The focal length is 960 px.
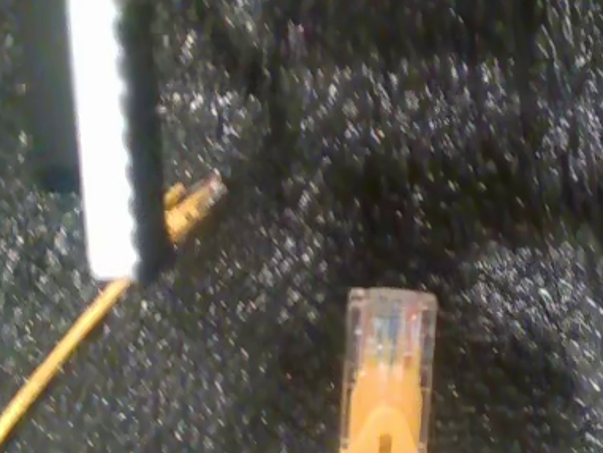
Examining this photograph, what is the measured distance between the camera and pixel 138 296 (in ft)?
1.422

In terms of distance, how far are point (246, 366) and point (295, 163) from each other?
0.300 feet

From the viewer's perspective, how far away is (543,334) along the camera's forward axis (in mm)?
403

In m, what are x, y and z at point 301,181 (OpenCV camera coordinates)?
(0.000, -0.020, 0.428)

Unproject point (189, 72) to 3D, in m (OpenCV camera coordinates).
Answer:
(-0.050, -0.069, 0.443)

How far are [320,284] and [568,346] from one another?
0.110 m

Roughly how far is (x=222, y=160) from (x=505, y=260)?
0.133 metres

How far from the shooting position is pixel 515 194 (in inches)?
16.20

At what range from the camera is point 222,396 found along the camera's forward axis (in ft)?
1.379

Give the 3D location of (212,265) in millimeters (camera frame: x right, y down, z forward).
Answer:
(-39, 17, 430)

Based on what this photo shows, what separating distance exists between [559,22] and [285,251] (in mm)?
154

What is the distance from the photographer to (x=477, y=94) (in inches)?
16.46

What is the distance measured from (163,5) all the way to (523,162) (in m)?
0.176

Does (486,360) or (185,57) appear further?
(185,57)

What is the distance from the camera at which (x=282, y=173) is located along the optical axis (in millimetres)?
430

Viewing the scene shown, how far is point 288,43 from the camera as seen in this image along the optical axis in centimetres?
43.6

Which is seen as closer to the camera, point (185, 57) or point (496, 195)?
point (496, 195)

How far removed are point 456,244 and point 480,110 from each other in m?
0.059

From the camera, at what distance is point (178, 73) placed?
1.456ft

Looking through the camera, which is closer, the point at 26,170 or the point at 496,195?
the point at 496,195

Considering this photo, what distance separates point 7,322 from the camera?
0.441m
